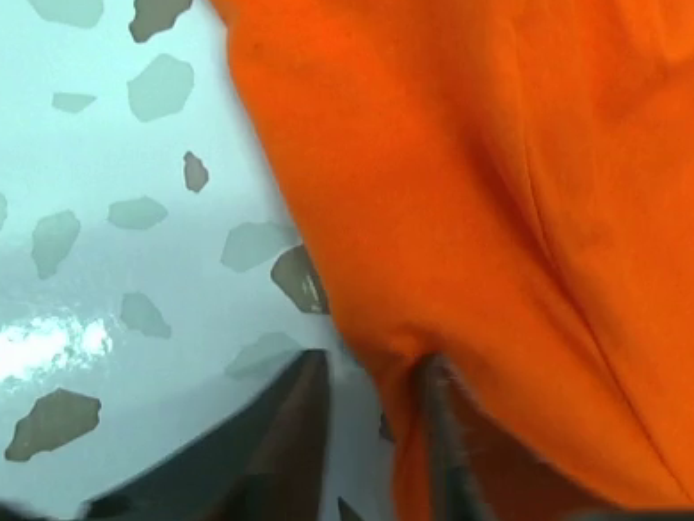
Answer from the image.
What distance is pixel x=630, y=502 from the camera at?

About 5.9 in

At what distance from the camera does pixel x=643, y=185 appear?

About 6.1 in

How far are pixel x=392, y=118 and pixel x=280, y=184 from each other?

About 1.1 in

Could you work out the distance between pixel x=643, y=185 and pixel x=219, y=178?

About 3.8 in

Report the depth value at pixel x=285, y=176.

About 5.9 in

